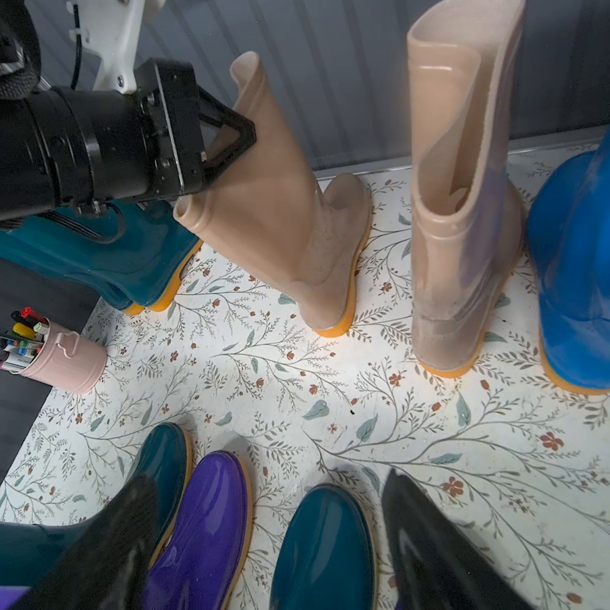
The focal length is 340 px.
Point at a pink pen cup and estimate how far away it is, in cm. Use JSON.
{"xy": [67, 365], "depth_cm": 56.8}
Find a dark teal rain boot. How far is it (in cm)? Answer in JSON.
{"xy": [325, 570], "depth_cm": 28.9}
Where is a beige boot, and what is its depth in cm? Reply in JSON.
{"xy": [291, 232], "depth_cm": 32.7}
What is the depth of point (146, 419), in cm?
52.2
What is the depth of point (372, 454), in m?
0.358
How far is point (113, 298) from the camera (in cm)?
60.3
